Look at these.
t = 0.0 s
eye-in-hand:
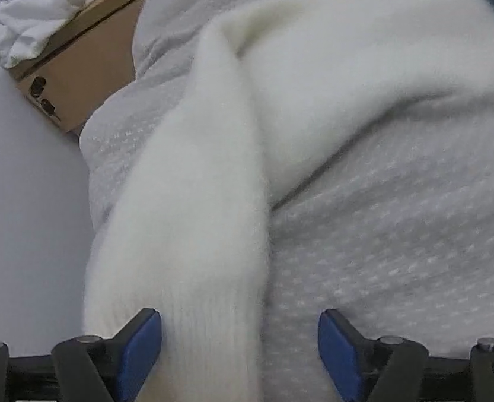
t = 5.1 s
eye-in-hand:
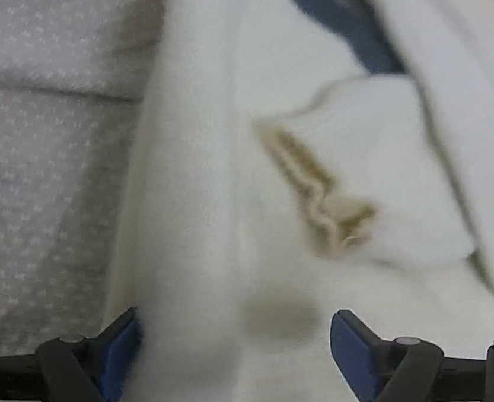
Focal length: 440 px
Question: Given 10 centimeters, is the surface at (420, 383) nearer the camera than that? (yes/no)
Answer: yes

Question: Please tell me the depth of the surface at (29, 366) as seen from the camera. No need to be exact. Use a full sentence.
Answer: The surface at (29, 366) sits 9 centimeters from the camera.

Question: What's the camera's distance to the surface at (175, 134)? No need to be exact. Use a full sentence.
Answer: The surface at (175, 134) appears at a camera distance of 14 centimeters.

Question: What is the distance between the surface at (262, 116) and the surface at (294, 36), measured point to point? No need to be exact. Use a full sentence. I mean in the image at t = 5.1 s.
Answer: The surface at (294, 36) lies at a distance from the surface at (262, 116) of about 6 centimeters.

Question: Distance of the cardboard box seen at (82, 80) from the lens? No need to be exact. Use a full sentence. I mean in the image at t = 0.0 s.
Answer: The cardboard box seen at (82, 80) appears at a camera distance of 75 centimeters.

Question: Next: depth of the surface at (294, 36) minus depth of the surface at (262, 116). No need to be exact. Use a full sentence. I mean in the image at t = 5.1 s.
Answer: Along the optical axis, the surface at (294, 36) is offset behind the surface at (262, 116) by 3 centimeters.

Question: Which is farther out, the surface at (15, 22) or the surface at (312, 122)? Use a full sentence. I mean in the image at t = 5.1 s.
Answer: Given the surface at (15, 22) and the surface at (312, 122), the farther one from the lens is the surface at (312, 122).

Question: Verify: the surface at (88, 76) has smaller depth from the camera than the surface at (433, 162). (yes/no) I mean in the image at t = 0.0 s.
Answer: no

